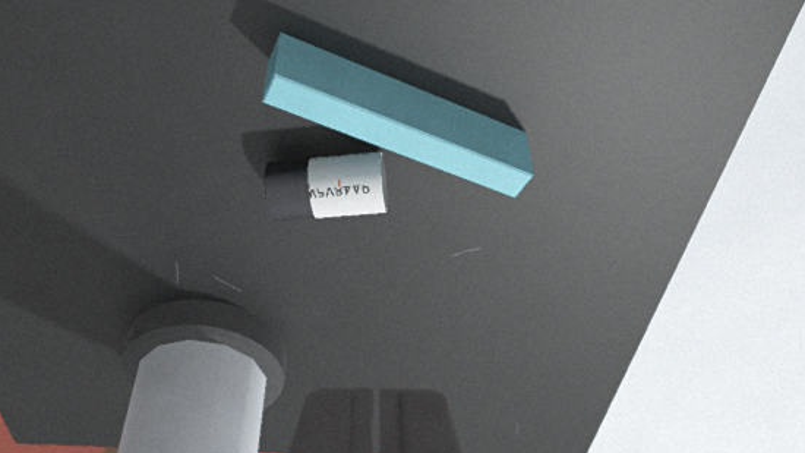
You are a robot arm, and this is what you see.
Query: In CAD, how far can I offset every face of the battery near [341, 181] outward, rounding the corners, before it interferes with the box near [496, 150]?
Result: About 0.017 m
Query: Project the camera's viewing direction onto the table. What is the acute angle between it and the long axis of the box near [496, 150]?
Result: About 63°
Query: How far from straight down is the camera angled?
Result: About 45°
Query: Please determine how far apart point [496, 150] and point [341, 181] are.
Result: About 0.065 m
